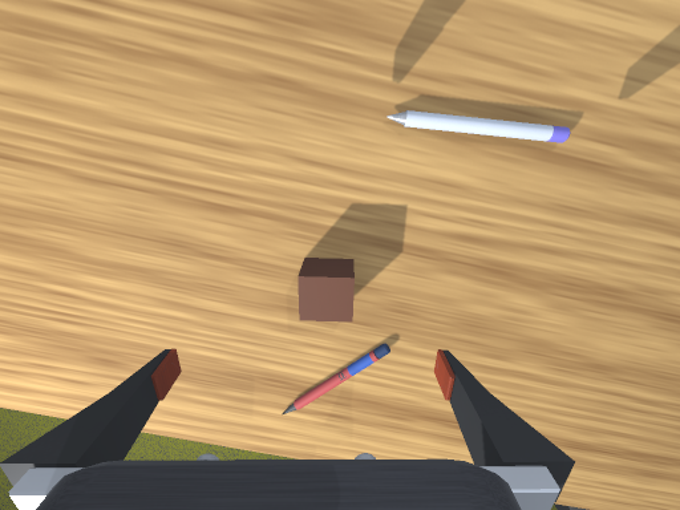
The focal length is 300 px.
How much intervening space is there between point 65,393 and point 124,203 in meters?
0.175

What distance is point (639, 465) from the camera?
24.9cm

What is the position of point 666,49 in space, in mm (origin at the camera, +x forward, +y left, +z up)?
(144, -158, 100)

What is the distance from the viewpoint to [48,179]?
17.4cm

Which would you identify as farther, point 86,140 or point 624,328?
point 624,328

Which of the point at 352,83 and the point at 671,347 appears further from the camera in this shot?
the point at 671,347

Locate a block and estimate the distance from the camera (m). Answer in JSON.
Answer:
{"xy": [326, 290], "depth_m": 0.165}

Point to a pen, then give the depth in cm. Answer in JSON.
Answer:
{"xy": [339, 377], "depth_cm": 21.4}

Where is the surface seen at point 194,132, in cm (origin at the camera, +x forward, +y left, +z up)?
(16.3, 8.0, 6.7)

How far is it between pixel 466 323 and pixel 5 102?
11.75 inches

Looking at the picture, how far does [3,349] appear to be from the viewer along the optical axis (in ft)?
0.725

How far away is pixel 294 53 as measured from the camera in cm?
14.9

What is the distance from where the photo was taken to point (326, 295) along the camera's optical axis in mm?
166

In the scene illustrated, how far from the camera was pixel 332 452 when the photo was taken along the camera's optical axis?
0.252 meters

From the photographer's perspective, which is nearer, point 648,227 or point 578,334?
point 648,227

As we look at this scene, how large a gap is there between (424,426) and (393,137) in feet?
0.721

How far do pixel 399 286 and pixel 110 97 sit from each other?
0.194 m

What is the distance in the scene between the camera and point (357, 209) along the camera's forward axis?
176mm

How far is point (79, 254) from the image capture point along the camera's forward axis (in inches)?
7.53
